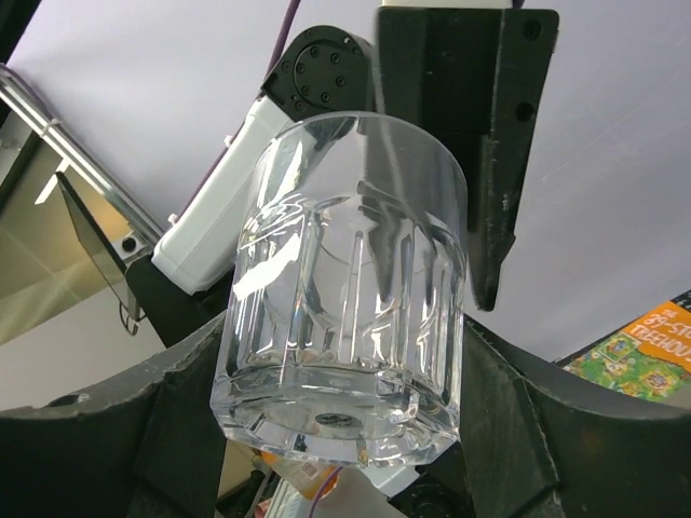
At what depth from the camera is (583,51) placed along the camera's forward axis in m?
0.517

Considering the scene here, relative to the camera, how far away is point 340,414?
0.344ft

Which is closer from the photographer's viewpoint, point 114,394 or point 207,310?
point 114,394

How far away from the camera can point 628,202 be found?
1.871ft

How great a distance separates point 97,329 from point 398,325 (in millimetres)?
2455

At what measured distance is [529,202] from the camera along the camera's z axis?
0.601 metres

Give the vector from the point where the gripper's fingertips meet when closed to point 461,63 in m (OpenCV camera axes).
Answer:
(0.047, -0.100, 0.021)

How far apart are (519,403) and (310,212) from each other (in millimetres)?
69

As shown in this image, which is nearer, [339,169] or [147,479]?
[147,479]

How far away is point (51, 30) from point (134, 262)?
0.561 metres

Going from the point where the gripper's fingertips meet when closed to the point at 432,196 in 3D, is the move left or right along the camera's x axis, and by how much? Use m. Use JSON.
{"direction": "right", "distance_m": 0.027}

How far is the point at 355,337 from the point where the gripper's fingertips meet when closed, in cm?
5.0

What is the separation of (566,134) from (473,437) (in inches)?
22.10

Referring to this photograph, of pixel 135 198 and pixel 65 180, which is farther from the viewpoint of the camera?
pixel 135 198

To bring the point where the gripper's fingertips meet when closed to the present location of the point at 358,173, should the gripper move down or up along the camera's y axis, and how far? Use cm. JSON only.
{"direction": "up", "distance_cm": 4.5}

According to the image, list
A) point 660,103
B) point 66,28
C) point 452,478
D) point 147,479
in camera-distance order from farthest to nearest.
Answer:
point 66,28 → point 660,103 → point 452,478 → point 147,479

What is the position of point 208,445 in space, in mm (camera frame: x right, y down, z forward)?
(-33, 42, 98)

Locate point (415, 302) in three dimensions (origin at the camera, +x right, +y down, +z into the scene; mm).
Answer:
(17, 10, 109)

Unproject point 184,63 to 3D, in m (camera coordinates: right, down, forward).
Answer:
(-0.251, -0.303, 0.634)

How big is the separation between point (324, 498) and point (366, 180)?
0.785 metres

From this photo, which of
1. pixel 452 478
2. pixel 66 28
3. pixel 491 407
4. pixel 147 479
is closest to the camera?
pixel 147 479

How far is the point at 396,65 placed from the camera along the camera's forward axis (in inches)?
6.69

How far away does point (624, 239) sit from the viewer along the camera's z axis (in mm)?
590

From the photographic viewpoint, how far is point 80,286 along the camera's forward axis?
3037 mm

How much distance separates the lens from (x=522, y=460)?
7.5 cm

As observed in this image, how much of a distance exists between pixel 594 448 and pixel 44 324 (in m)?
2.509

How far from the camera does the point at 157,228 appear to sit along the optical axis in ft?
2.429
